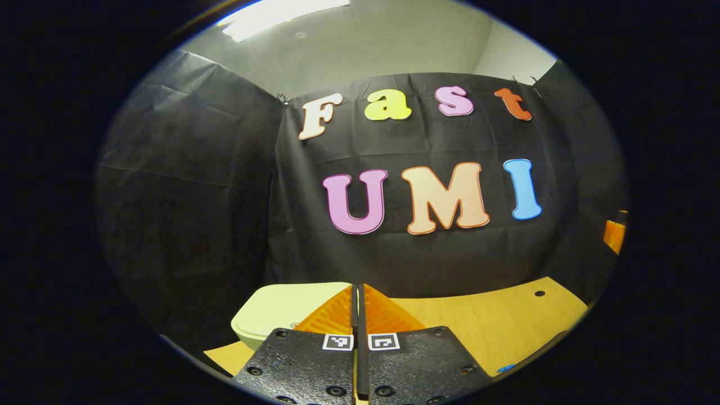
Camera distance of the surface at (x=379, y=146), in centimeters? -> 73.7 cm
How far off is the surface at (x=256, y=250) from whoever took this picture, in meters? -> 0.742 m
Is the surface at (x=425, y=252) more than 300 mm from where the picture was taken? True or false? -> true
